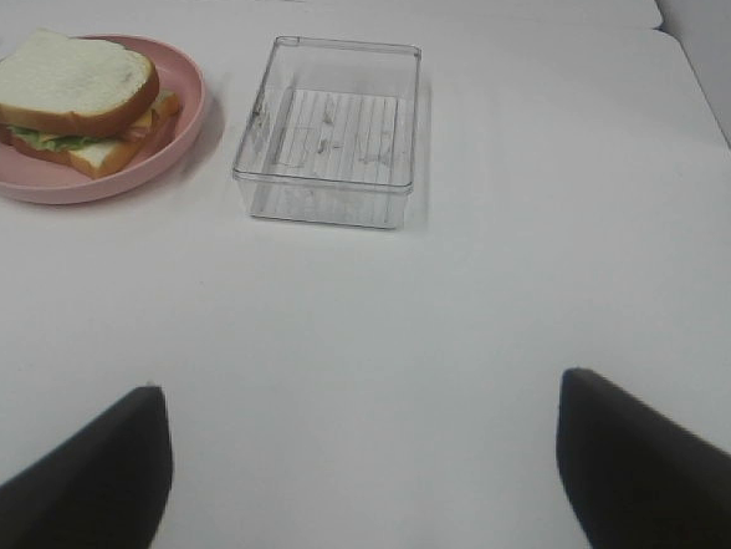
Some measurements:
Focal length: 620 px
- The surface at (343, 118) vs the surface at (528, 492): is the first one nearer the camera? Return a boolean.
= False
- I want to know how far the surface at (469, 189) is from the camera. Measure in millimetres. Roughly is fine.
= 505
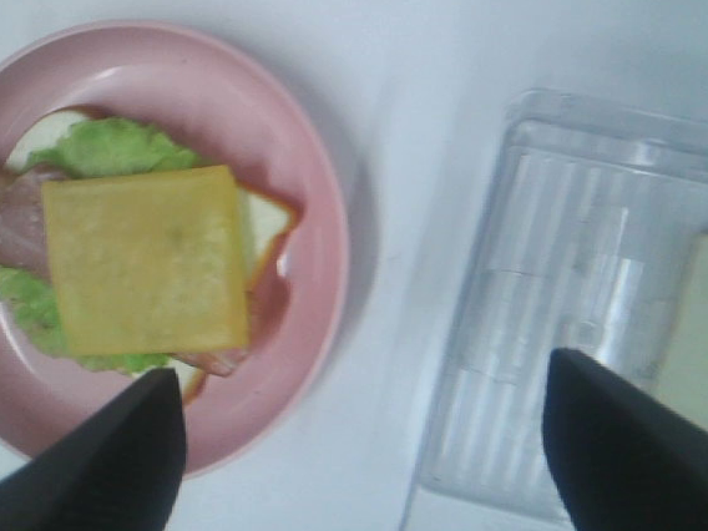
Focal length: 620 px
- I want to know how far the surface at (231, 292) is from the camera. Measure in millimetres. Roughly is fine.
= 273
